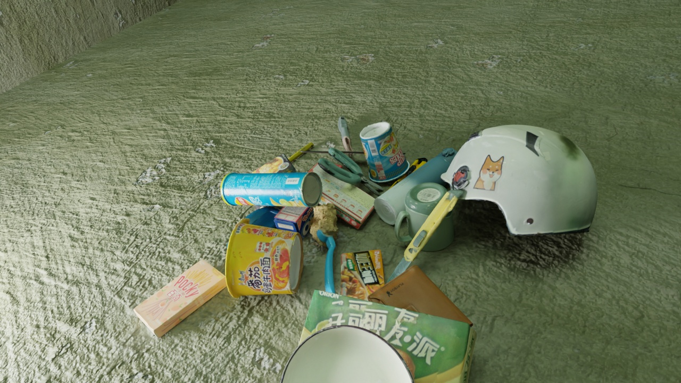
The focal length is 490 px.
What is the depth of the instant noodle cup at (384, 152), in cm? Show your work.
Edges: (377, 122), (392, 180)
True size parallel to the image plane ≈ 13.4 cm
Size in the image = √((392 - 377)² + (180 - 122)²) = 60 px
Depth = focal length × true size / size in the image = 490 × 13.4 / 60 = 109.4 cm
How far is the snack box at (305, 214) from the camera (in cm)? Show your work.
Edges: (273, 220), (321, 185)
True size parallel to the image plane ≈ 12.9 cm
Size in the image = √((321 - 273)² + (220 - 185)²) = 59 px
Depth = focal length × true size / size in the image = 490 × 12.9 / 59 = 107.1 cm
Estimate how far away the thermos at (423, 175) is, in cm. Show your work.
Edges: (376, 213), (456, 151)
True size parallel to the image plane ≈ 20.9 cm
Size in the image = √((456 - 376)² + (213 - 151)²) = 101 px
Depth = focal length × true size / size in the image = 490 × 20.9 / 101 = 101.4 cm
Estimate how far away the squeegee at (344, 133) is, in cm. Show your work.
Edges: (298, 151), (363, 151)
True size parallel to the image plane ≈ 16.6 cm
Size in the image = 363 - 298 = 65 px
Depth = focal length × true size / size in the image = 490 × 16.6 / 65 = 125.1 cm
